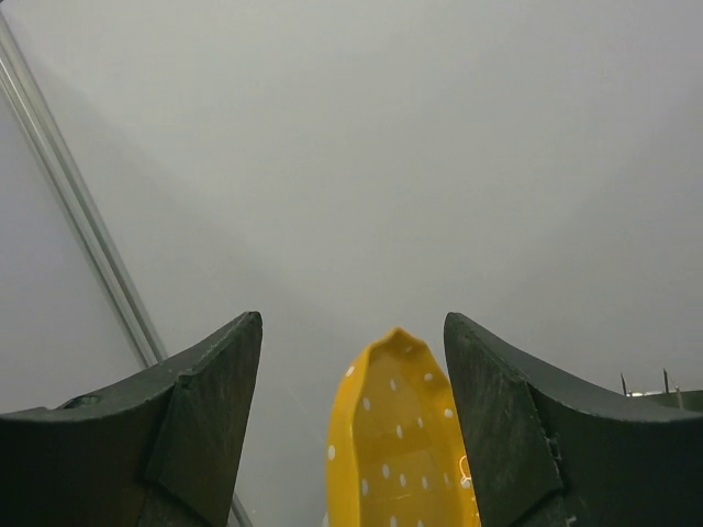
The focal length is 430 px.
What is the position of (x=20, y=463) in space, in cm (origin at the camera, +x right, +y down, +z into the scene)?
(-3.9, 2.2, 4.9)

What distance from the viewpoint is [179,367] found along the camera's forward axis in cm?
9.6

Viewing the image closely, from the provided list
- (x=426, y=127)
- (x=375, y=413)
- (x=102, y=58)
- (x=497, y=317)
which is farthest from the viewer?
(x=102, y=58)

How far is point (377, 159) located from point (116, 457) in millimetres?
418

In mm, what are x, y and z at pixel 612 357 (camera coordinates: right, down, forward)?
(266, 93, 443)

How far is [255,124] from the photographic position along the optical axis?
0.485 m

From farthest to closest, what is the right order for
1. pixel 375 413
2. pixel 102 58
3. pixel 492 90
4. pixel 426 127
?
pixel 102 58 > pixel 426 127 > pixel 492 90 > pixel 375 413

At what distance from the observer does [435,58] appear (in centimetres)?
40.1

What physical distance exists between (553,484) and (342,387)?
173 millimetres

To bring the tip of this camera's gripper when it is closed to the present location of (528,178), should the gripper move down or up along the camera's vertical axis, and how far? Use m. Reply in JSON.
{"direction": "up", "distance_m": 0.105}

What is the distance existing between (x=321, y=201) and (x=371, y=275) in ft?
0.336

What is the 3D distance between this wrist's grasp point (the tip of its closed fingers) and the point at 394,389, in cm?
13.7

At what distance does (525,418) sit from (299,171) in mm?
439

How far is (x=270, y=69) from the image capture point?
45.8 cm

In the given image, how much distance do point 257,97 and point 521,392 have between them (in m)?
0.467

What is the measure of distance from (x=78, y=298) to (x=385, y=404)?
0.533 meters

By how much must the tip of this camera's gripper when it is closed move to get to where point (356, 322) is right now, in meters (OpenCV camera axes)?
(0.002, 0.047, 0.382)

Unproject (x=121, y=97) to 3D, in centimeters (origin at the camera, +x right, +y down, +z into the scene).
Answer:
(-29.4, -21.4, 53.3)

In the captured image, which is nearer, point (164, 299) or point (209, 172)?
point (209, 172)

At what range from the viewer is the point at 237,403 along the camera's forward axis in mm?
122

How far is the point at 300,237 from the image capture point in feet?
1.692

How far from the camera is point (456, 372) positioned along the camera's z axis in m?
0.135

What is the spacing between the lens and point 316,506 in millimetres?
690

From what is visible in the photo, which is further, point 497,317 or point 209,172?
point 209,172

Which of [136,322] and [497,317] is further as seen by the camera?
[136,322]

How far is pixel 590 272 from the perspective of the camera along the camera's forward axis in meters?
0.420

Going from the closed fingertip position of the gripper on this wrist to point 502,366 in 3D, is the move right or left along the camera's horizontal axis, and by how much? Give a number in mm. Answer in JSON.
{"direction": "right", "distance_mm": 34}
